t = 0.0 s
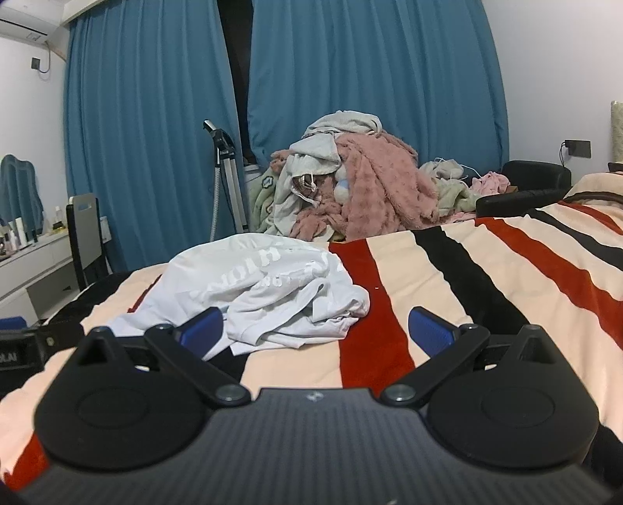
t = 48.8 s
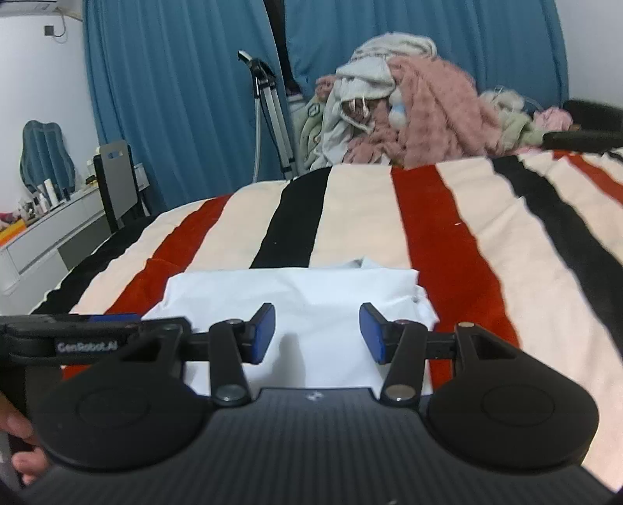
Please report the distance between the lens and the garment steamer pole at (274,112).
Roughly 1.24 m.
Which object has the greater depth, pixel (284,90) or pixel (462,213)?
Pixel (284,90).
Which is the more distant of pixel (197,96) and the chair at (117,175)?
Pixel (197,96).
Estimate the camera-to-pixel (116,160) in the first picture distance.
Roughly 1.51 m.
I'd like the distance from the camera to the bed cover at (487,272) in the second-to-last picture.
Roughly 0.48 m.
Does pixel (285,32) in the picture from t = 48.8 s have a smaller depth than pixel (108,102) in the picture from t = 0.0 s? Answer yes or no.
Yes.
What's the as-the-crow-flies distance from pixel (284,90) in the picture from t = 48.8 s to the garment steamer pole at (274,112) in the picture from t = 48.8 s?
Roughly 0.16 m.
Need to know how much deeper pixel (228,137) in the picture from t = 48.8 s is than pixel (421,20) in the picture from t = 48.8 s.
Roughly 0.41 m.
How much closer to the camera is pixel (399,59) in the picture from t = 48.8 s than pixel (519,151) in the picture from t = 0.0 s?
0.73 m.
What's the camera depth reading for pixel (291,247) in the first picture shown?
Roughly 0.65 m.
